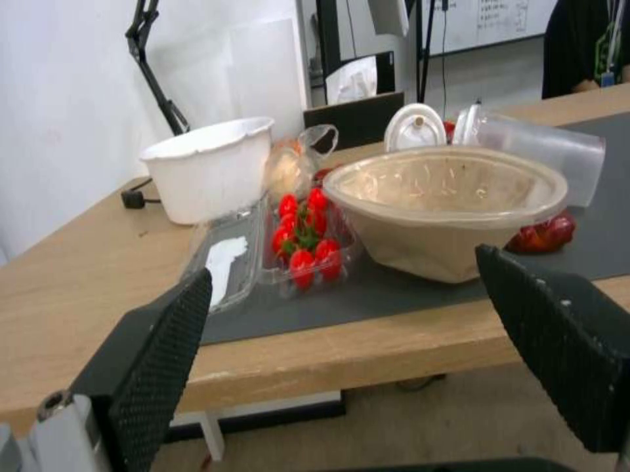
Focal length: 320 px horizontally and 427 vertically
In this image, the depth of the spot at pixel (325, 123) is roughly 28.5 inches.
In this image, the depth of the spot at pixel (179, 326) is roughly 3.7 inches.
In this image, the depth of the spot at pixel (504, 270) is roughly 4.1 inches.
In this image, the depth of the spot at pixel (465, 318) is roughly 9.8 inches.
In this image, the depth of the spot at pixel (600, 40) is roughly 63.2 inches.
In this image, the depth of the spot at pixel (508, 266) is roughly 4.0 inches.
